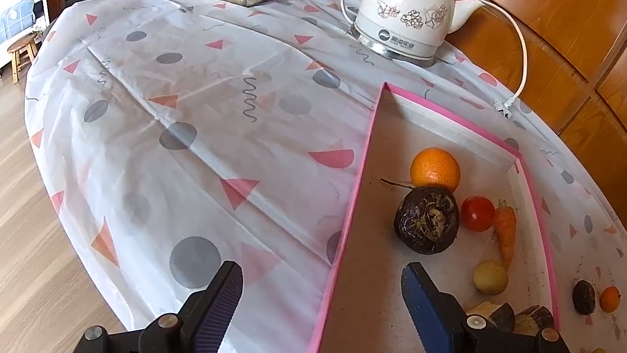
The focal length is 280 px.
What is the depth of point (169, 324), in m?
0.067
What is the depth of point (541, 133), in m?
0.383
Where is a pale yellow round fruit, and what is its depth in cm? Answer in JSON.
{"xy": [491, 277], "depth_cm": 15.7}
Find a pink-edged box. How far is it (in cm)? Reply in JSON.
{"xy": [350, 211], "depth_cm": 14.7}
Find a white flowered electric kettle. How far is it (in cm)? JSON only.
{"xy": [407, 8], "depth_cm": 30.9}
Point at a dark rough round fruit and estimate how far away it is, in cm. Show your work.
Location: (427, 220)
Edge pixels: (419, 253), (435, 185)
Apparent size = √((435 - 419)² + (253 - 185)²) = 70 px
True size ≈ 4.4 cm
Distance from the camera = focal length · true size / apparent size = 280 · 4.4 / 70 = 17.6 cm
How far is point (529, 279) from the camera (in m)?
0.184
